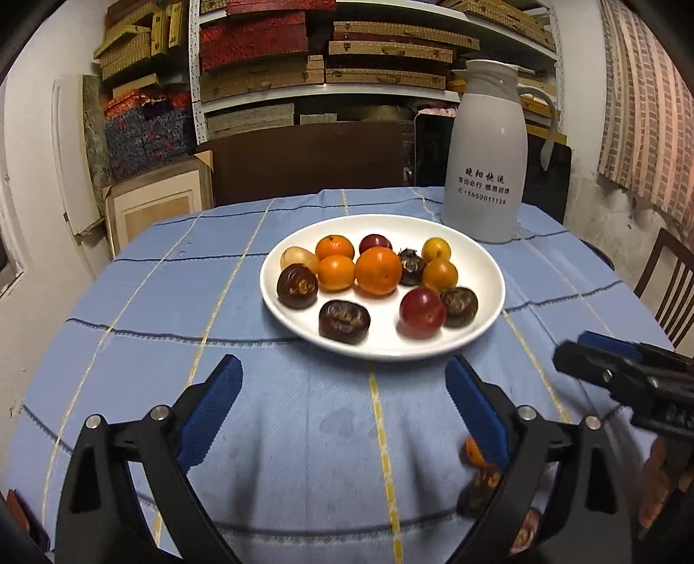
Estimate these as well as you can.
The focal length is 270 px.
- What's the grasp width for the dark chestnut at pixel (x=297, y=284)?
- 4 cm
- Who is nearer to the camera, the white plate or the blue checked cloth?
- the blue checked cloth
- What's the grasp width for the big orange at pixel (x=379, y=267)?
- 5 cm
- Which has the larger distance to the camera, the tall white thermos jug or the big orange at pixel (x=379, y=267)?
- the tall white thermos jug
